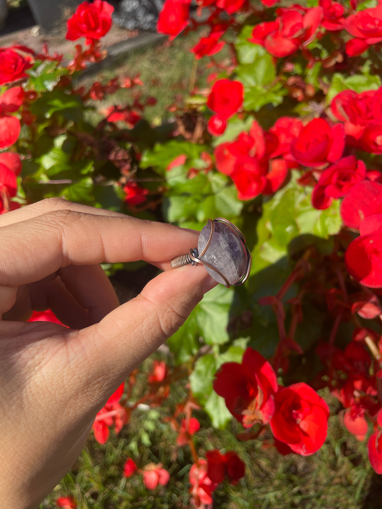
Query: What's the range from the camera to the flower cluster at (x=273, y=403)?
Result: 0.334 metres
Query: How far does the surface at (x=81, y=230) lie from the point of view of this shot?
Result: 0.340 metres
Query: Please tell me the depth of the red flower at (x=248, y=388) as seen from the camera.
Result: 0.361 metres
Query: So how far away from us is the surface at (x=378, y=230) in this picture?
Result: 0.332 metres
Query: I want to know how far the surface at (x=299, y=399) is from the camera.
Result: 0.348 metres
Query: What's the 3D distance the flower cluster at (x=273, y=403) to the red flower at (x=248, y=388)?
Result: 0.030 metres
